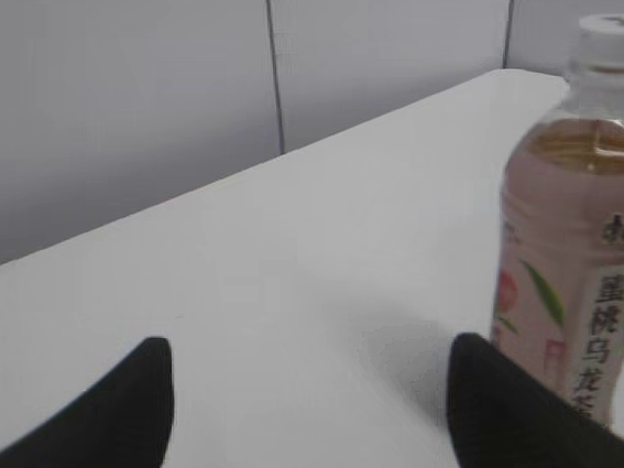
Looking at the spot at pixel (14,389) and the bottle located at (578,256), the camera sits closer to the bottle located at (578,256).
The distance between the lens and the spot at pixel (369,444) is 29 cm.
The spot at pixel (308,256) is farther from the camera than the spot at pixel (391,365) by 10 cm.
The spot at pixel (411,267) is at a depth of 41 cm.
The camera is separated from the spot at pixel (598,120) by 20 cm.
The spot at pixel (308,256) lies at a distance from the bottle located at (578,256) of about 25 cm.
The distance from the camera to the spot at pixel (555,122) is 21 cm.
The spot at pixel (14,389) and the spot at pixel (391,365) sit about 23 cm from each other.
